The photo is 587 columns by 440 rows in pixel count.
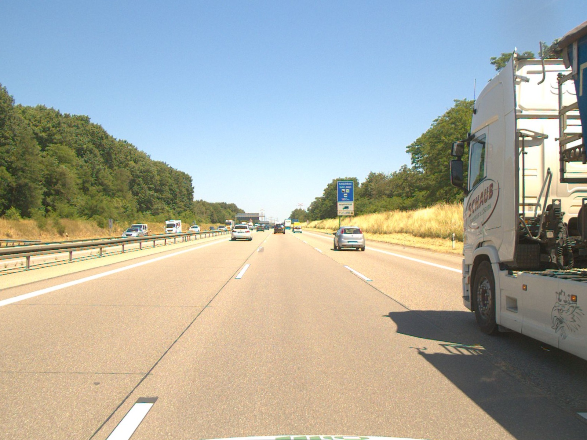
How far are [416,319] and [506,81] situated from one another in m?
3.91

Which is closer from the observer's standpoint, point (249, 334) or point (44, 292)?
point (249, 334)

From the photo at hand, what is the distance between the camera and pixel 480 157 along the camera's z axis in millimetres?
8495

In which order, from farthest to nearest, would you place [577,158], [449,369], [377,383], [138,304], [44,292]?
[44,292], [138,304], [577,158], [449,369], [377,383]

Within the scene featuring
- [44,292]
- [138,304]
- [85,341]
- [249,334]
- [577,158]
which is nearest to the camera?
[577,158]

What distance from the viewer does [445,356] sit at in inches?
279

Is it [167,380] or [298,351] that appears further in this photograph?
[298,351]

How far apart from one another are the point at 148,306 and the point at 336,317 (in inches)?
140

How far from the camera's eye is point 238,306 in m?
11.1

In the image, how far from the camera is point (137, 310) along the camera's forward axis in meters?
10.5

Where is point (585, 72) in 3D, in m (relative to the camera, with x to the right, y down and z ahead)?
(3.46, -1.67, 7.02)

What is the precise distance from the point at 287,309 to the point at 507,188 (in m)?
4.68

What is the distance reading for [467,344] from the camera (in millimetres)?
7768

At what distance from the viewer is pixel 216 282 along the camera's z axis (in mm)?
15671

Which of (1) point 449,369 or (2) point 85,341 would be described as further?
(2) point 85,341

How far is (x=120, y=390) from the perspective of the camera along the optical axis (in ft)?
18.3

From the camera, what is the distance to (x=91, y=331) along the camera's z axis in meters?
8.43

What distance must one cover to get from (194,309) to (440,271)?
38.9 feet

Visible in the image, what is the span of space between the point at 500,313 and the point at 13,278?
13315 millimetres

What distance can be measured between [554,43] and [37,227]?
243ft

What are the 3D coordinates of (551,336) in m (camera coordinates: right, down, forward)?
(2.86, 1.24, 6.59)

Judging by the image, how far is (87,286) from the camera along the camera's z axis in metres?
14.5

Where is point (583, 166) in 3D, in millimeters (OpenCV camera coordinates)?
(3347, -593, 6856)
